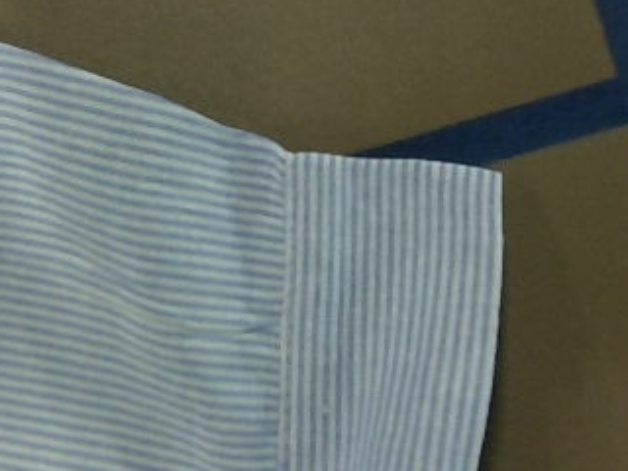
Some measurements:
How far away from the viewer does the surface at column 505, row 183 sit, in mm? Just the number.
188
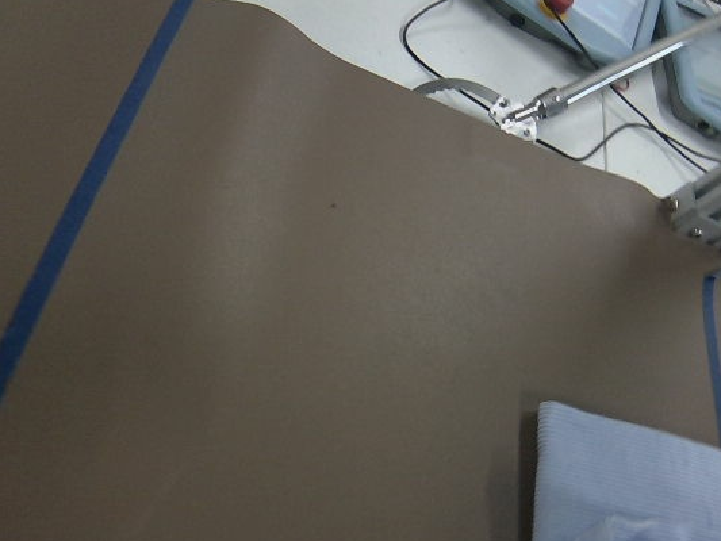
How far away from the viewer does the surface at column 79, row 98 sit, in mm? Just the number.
333
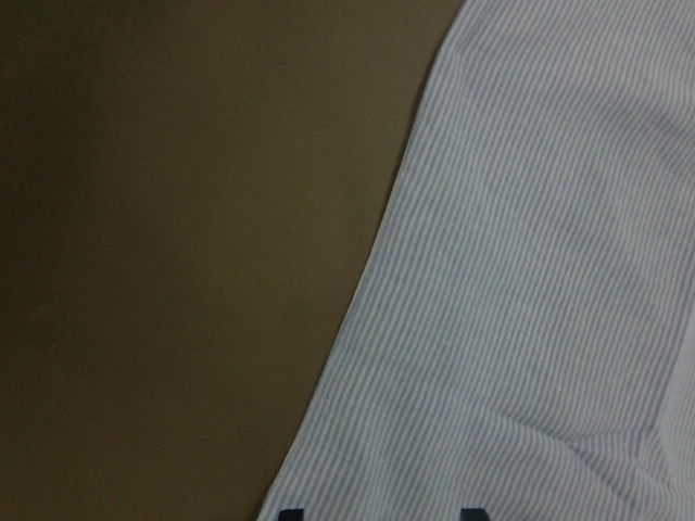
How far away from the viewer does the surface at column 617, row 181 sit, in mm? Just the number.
200
